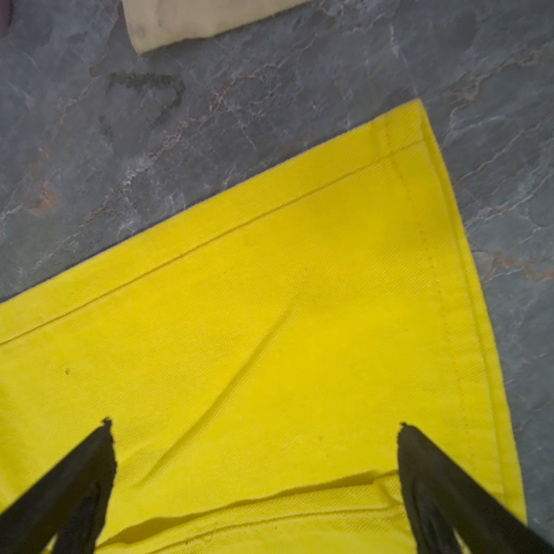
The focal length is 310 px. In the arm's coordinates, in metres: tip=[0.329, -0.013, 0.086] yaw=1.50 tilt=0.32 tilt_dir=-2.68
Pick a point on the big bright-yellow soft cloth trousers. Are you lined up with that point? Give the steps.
Big bright-yellow soft cloth trousers: pixel (282, 324)
Where the gripper would land: (276, 345)
Offset right in the image ≈ 0.003 m
Offset up in the image ≈ 0.011 m
Image right, in the arm's axes = (cos(yaw), sin(yaw)) = (cos(1.50), sin(1.50)) = (0.071, 0.997)
Image up, in the arm's axes = (-sin(yaw), cos(yaw)) = (-0.997, 0.071)
Move = offset right · image right + offset up · image up = 0.003 · (0.071, 0.997) + 0.011 · (-0.997, 0.071) = (-0.011, 0.004) m
New position = tip + move = (0.329, -0.013) + (-0.011, 0.004) = (0.318, -0.009) m
Distance to move = √((-0.011)² + 0.004²) = 0.012 m
Lined up (within 0.02 m)? 0.012 < 0.02, so yes
